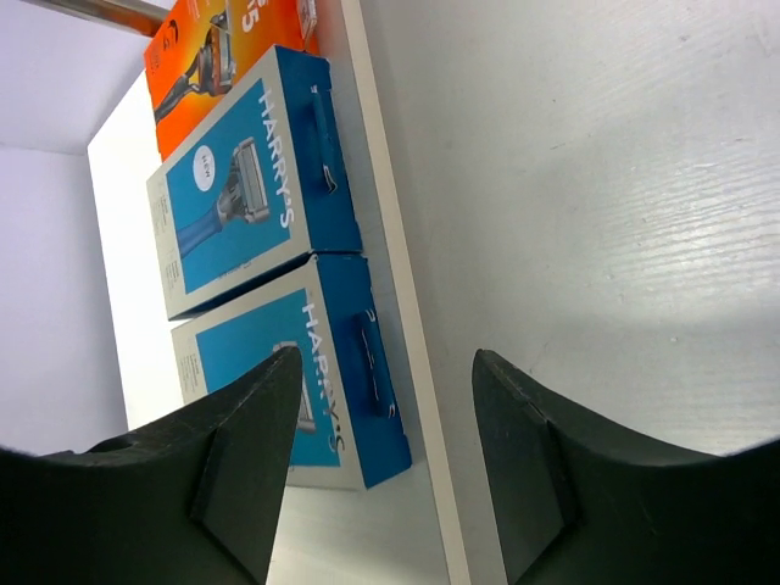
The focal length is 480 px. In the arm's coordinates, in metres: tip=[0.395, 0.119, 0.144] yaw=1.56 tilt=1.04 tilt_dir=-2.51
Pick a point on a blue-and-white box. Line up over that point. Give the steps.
Blue-and-white box: pixel (250, 198)
Spot straight below the gripper: (564, 310)
Error right in the picture ≈ -0.131 m
Error up in the picture ≈ 0.057 m
Picture right, in the arm's axes = (cos(yaw), sin(yaw)) = (cos(1.56), sin(1.56)) = (0.011, 1.000)
Picture up, in the arm's axes = (-sin(yaw), cos(yaw)) = (-1.000, 0.011)
Move = error right * picture right + error up * picture up = -0.131 * (0.011, 1.000) + 0.057 * (-1.000, 0.011) = (-0.058, -0.130) m
Goal = tip + move = (0.395, 0.119) + (-0.058, -0.130) = (0.337, -0.011) m
Length of the move = sqrt((-0.058)^2 + (-0.130)^2) = 0.142 m
Lined up already (within 0.02 m)? 0.142 >= 0.02, so no
